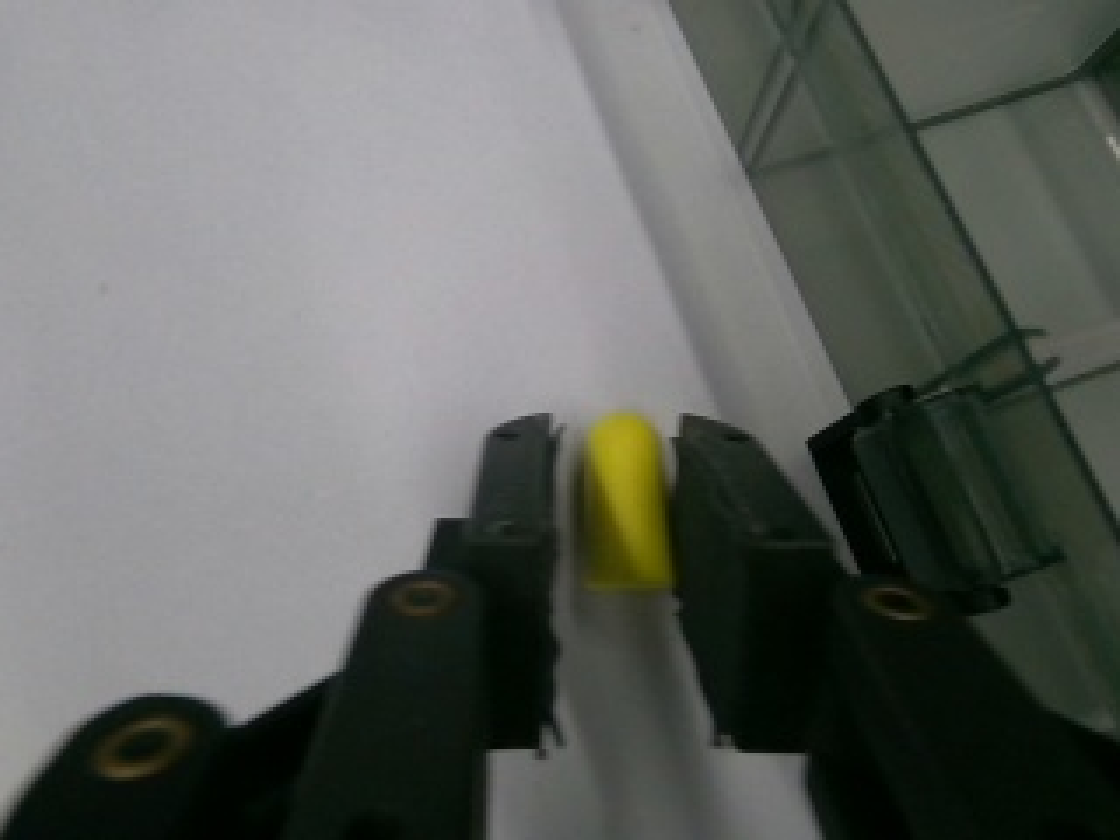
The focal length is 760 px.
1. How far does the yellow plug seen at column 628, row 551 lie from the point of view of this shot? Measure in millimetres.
89 millimetres from the camera.
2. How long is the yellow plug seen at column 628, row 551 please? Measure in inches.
Around 0.8 inches, longest side.
